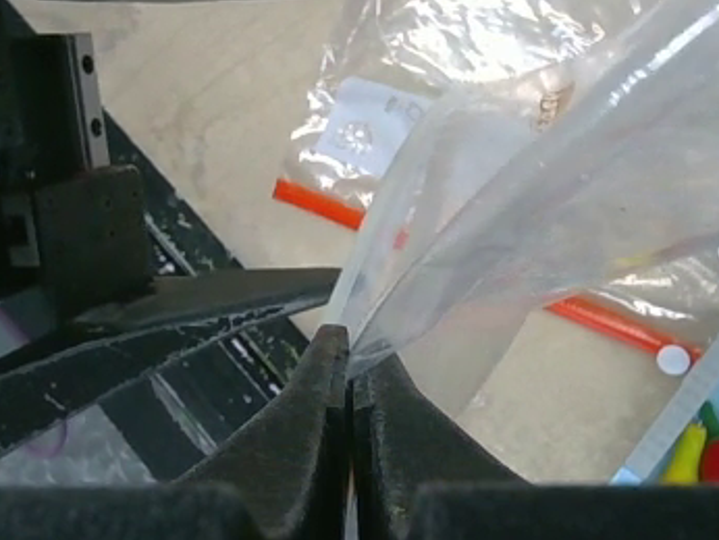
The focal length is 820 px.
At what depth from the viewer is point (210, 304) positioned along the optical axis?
234mm

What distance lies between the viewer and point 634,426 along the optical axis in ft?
1.41

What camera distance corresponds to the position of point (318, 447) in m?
0.09

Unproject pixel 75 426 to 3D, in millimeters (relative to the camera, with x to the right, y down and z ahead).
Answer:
(-198, 109, 569)

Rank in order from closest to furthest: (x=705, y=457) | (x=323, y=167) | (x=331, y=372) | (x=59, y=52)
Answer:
(x=331, y=372) < (x=59, y=52) < (x=705, y=457) < (x=323, y=167)

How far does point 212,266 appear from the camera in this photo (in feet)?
1.75

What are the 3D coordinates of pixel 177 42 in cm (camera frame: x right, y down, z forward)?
(-12.2, -15.2, 54.1)

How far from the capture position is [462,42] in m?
0.46

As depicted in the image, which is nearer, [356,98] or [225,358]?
[356,98]

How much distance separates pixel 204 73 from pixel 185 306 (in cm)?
33.3

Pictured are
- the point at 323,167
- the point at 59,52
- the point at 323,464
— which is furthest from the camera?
the point at 323,167

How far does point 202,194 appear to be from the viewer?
535 mm

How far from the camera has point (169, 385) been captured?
0.54m

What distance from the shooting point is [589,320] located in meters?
0.43

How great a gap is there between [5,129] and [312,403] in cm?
15.4

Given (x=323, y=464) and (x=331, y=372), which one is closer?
(x=323, y=464)

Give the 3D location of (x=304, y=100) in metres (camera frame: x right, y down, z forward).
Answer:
(-0.034, -0.105, 0.504)

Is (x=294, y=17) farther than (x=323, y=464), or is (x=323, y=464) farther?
(x=294, y=17)

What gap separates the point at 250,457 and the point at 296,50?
449 mm

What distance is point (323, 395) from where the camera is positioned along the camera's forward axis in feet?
0.34

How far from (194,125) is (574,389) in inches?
11.49

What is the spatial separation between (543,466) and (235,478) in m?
0.40

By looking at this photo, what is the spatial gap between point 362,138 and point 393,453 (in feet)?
1.34
